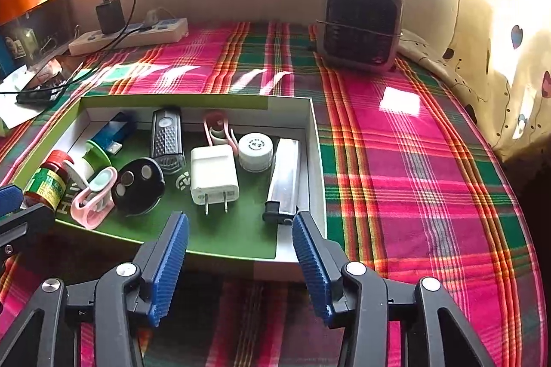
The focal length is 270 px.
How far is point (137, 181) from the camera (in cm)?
18.2
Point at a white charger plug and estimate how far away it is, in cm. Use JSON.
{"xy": [214, 176], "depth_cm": 18.3}
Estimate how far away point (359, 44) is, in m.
0.306
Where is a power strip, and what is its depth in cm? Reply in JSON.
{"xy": [136, 35], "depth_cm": 42.8}
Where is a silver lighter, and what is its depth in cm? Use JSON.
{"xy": [285, 179], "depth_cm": 19.0}
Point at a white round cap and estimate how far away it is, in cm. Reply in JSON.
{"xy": [256, 150], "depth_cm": 20.1}
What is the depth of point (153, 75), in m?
0.334
